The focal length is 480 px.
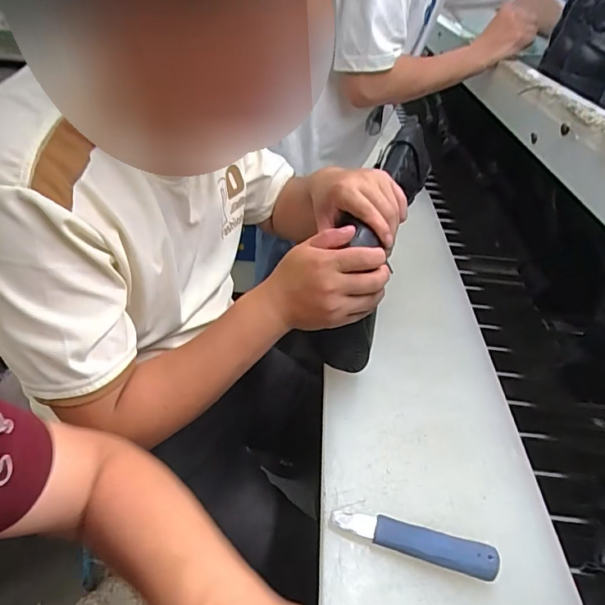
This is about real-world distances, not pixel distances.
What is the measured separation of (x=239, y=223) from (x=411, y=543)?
1.673 ft

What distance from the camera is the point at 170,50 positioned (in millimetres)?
392

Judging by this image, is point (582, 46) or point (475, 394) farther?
point (582, 46)

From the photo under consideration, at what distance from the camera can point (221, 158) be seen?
0.483m

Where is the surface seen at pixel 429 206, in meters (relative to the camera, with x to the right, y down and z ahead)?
(0.279, -0.211, 1.116)

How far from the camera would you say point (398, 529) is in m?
0.468

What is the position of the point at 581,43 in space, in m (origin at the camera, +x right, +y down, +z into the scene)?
(0.452, -0.419, 0.854)

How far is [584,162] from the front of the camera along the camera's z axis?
0.641 meters

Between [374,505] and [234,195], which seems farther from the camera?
[234,195]

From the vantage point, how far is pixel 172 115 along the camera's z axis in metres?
0.516

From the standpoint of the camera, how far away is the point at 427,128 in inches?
77.77

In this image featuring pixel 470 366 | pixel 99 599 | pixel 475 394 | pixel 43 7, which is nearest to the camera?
pixel 43 7

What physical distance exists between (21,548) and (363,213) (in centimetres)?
118.7

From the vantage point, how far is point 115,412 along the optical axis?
0.486 m

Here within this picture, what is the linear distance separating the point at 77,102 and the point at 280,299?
260 millimetres

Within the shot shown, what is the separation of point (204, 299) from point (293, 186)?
240 mm

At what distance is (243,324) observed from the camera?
1.727 feet

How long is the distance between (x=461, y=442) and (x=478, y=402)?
9.7 cm

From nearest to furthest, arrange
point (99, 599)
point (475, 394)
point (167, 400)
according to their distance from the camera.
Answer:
point (167, 400), point (475, 394), point (99, 599)

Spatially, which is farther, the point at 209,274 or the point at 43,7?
the point at 209,274

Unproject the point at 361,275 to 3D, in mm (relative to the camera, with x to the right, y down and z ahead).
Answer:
(59, -27, 506)

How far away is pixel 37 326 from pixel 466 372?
0.589m

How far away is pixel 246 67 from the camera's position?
42.8 centimetres
